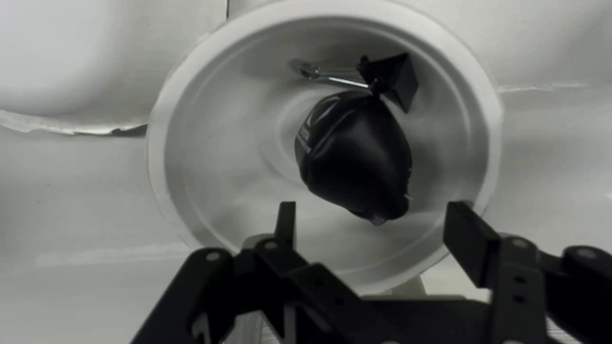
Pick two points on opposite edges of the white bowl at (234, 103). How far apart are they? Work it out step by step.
Real size ≈ 14.9 cm
Opposite edges: (162, 89), (496, 179)
Apparent size = √((496 - 162)² + (179 - 89)²) = 346 px
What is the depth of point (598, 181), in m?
0.217
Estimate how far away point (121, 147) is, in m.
0.206
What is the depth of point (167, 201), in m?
0.162
